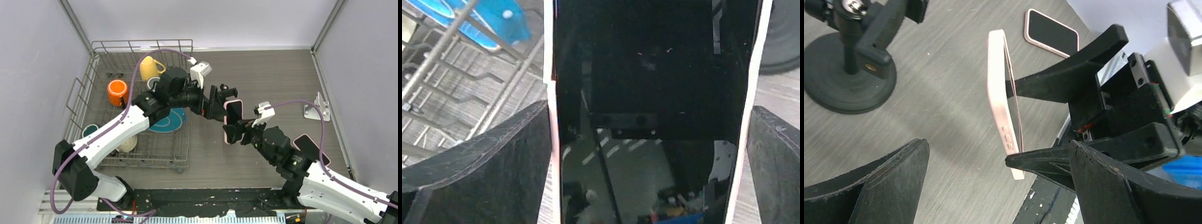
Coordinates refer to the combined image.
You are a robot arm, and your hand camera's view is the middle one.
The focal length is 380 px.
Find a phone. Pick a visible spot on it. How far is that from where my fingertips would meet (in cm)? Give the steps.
Where the fingertips would meet: pixel (648, 116), depth ≈ 14.9 cm
Phone: pixel (654, 62), depth ≈ 13.5 cm
Ahead = object depth - fingertip depth = 13.5 - 14.9 = -1.4 cm
Right of the fingertips ≈ 0.2 cm
Down from the fingertips ≈ -2.1 cm
Total distance = sqrt(ahead^2 + right^2 + down^2) = sqrt((-1.4)^2 + 0.2^2 + (-2.1)^2) = 2.5 cm
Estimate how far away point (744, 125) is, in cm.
14.3
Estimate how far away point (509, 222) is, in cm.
10.4
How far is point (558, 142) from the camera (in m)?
0.146
